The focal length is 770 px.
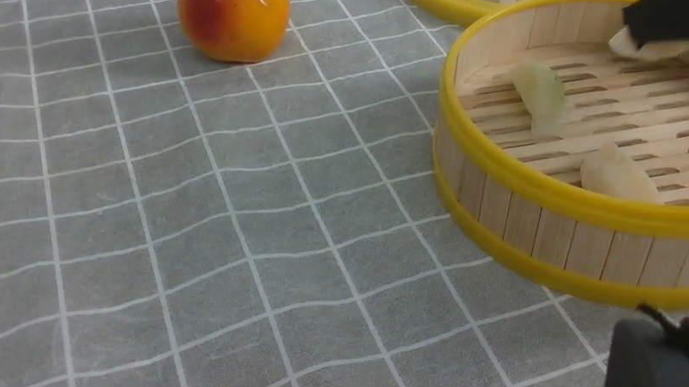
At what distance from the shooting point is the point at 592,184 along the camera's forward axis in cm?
40.4

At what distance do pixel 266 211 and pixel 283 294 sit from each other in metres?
0.07

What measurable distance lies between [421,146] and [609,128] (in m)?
0.12

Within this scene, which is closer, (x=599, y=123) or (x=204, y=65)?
(x=599, y=123)

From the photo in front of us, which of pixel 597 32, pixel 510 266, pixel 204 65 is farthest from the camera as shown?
pixel 204 65

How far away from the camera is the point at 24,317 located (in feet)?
1.30

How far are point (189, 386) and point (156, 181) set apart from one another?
15.2 centimetres

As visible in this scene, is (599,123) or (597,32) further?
(597,32)

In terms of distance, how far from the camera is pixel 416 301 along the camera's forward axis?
402mm

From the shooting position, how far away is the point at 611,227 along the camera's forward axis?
36.5cm

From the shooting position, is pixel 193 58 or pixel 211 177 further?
pixel 193 58

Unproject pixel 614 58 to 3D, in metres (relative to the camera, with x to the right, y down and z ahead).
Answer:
(0.182, -0.091, 0.517)

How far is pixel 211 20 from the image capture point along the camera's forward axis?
1.730 feet

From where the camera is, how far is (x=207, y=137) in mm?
504

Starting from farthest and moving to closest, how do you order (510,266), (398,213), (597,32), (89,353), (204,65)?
(204,65)
(597,32)
(398,213)
(510,266)
(89,353)

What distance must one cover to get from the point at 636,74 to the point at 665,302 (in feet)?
0.57

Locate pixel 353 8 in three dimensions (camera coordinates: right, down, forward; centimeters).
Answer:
(0.7, -15.2, 63.2)

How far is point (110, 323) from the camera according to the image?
1.291 feet

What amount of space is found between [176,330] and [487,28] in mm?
266

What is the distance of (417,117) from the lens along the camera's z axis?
1.714 ft

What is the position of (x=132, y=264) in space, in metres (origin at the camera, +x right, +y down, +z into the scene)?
(-0.115, 0.038, 0.424)

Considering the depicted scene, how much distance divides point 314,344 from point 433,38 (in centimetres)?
30.3

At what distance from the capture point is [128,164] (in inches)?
19.10
